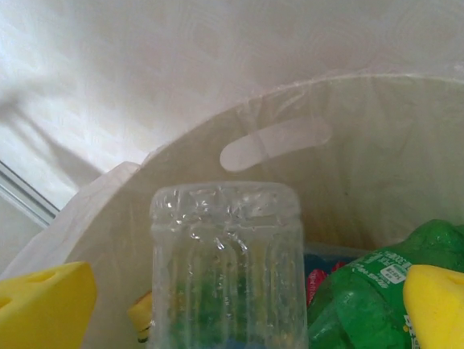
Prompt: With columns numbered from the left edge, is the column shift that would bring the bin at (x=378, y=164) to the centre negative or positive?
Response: negative

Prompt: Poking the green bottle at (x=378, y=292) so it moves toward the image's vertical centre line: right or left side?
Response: right

